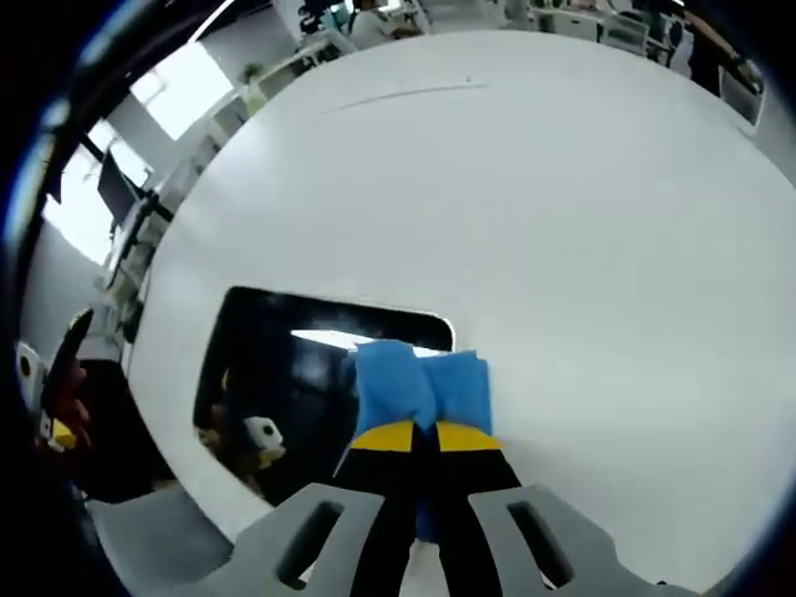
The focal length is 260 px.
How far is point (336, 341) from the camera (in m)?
0.159
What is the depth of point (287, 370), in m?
0.161
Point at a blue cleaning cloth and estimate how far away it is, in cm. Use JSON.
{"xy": [402, 386], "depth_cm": 11.3}
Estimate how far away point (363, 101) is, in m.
0.319
